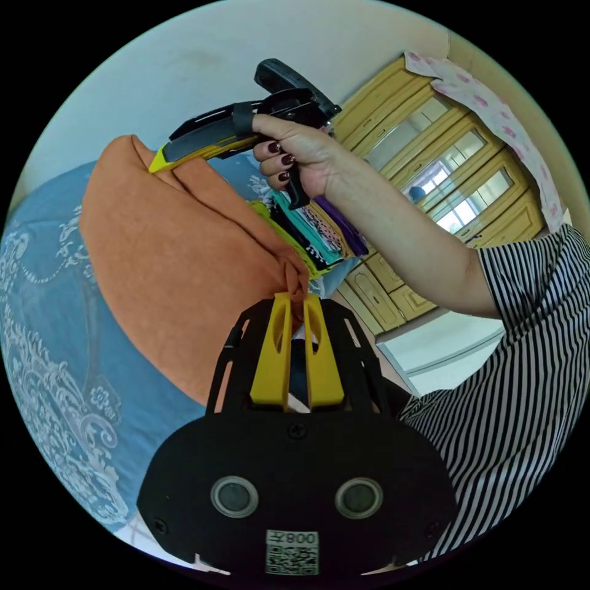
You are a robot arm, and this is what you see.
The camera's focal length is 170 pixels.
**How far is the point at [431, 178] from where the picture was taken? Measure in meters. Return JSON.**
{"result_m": 1.053}

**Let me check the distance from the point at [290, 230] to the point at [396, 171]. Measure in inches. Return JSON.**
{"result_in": 54.6}

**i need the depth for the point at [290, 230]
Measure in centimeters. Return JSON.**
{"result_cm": 72.9}

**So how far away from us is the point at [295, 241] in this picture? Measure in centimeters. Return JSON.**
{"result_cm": 74.1}

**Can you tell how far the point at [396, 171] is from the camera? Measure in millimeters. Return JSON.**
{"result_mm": 1188}

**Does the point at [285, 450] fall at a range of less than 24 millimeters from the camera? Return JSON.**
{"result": false}

